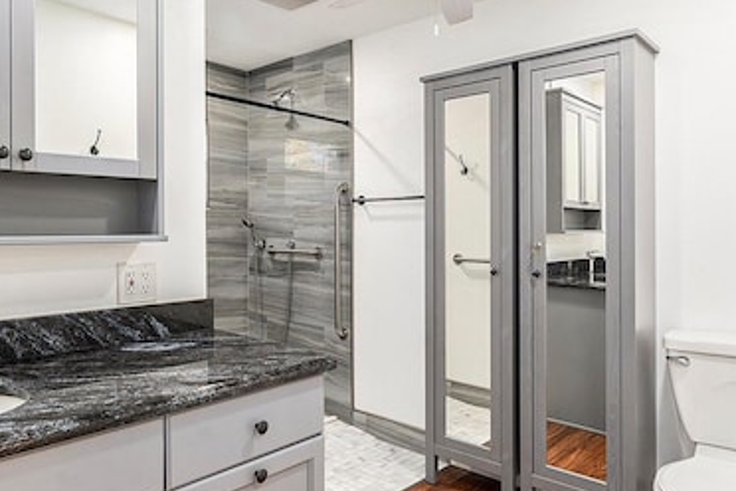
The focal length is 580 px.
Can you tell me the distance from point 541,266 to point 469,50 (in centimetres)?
128

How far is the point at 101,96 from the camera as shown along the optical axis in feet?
5.34

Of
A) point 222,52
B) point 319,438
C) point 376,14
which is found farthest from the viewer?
point 222,52

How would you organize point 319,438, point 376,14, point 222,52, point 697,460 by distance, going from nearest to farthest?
point 319,438 < point 697,460 < point 376,14 < point 222,52

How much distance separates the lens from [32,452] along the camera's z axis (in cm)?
104

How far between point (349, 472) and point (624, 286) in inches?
67.1

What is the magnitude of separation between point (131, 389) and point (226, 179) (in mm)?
3002

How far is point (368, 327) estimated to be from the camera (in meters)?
3.65

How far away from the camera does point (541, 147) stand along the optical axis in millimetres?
2532

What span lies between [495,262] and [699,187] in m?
0.86

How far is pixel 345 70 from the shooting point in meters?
3.70

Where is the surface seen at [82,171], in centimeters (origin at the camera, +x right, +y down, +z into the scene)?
(-81, -21, 159)

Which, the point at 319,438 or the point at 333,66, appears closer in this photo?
the point at 319,438

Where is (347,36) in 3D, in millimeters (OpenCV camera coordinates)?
(-138, -1314, 3611)

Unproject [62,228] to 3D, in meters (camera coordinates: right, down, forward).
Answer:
(-0.91, -0.05, 1.68)

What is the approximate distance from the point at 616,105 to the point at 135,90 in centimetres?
179

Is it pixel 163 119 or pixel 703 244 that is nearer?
pixel 163 119

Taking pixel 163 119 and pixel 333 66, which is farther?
pixel 333 66

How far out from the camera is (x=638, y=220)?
2355mm

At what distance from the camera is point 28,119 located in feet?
4.82

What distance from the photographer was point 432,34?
10.7 ft

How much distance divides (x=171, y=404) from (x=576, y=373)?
6.12ft
